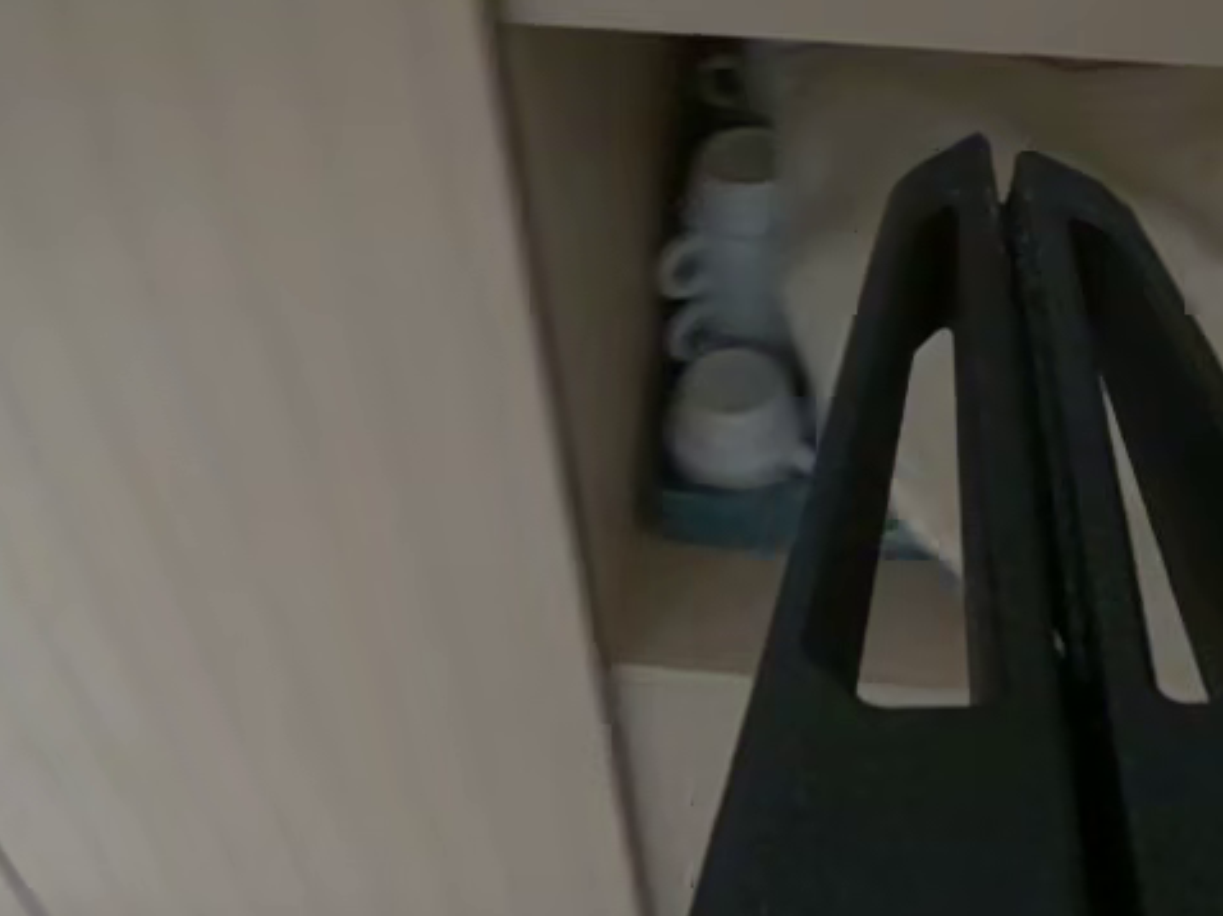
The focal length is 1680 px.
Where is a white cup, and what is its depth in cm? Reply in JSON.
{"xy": [738, 428], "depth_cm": 86.4}
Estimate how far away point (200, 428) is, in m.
0.72
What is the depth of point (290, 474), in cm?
74.1
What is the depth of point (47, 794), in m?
0.95
